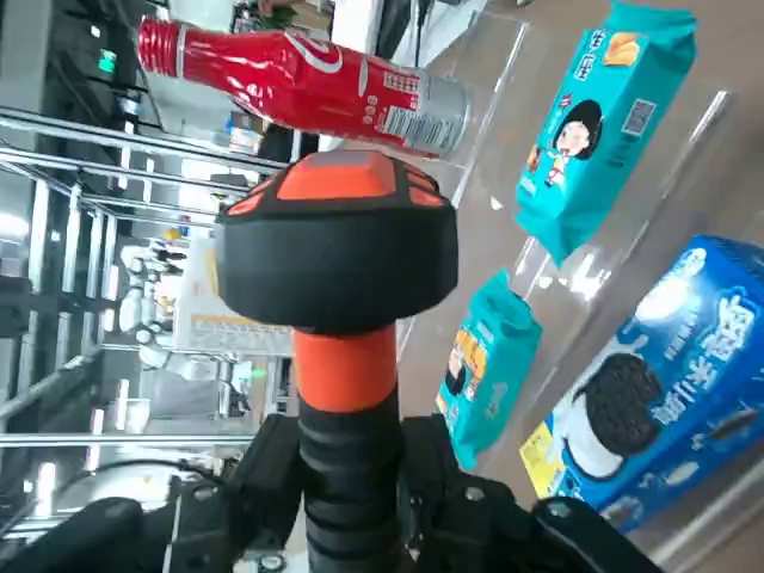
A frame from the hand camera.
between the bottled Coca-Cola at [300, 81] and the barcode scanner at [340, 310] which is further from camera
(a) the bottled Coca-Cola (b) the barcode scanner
a
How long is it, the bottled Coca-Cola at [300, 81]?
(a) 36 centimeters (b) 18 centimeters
b
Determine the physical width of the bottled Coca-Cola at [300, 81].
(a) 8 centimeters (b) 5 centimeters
b
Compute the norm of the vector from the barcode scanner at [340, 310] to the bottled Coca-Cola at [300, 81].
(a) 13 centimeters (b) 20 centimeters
b
